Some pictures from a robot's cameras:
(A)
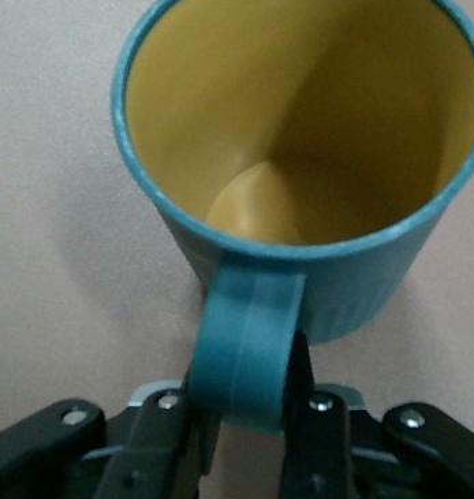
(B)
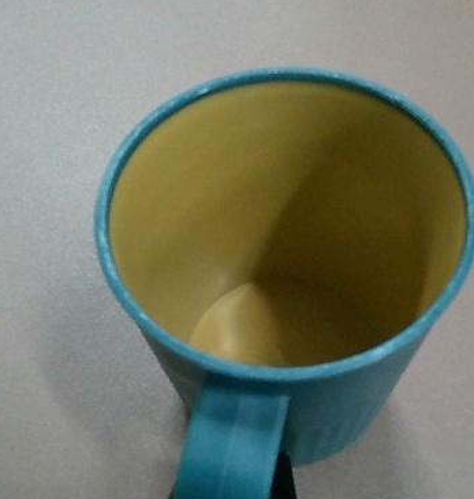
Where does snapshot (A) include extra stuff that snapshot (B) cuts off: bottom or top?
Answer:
Bottom.
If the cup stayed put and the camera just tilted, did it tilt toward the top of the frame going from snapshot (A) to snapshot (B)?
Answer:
Yes.
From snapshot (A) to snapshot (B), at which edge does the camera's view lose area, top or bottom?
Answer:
Bottom.
